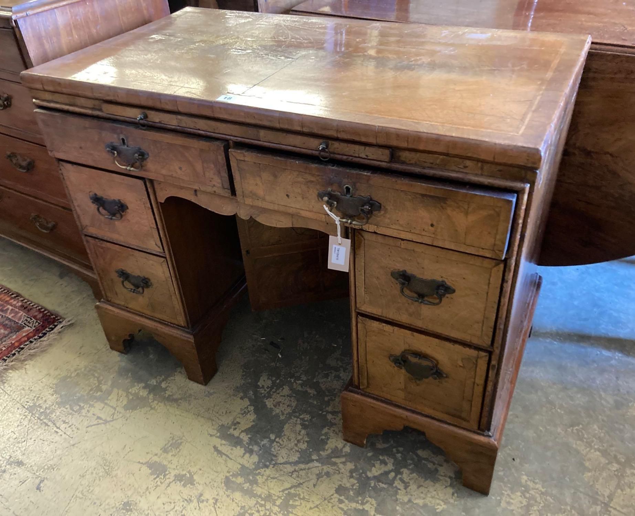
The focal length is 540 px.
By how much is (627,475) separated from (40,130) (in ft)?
5.64

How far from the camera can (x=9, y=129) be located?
1665 mm

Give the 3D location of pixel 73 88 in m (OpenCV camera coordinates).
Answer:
(-0.53, -0.37, 1.17)

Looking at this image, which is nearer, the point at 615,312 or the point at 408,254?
the point at 408,254

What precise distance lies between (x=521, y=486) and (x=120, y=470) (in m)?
1.00

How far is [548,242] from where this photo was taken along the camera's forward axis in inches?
60.5

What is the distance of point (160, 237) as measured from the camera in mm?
1354

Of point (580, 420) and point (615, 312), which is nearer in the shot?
point (580, 420)

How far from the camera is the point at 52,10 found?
53.1 inches

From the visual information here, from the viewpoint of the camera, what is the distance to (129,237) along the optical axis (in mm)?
1396

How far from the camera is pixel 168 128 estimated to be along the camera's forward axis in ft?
3.67

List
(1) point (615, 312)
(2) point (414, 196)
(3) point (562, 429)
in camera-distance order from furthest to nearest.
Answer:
1. (1) point (615, 312)
2. (3) point (562, 429)
3. (2) point (414, 196)

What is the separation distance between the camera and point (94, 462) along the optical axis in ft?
4.60

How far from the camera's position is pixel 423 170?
912mm

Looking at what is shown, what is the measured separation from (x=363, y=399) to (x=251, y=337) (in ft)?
1.90

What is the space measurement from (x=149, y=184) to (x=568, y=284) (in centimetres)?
147

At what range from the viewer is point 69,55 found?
1.30m

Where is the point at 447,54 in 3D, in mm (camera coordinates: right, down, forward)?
(287, -447, 1177)

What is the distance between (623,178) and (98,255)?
4.60ft

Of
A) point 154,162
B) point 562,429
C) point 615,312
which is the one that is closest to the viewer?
point 154,162

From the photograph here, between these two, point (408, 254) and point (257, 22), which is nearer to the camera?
point (408, 254)

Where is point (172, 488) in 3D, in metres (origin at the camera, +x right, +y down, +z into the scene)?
(-0.36, 0.57, 1.33)

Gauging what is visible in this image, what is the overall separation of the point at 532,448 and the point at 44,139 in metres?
1.44
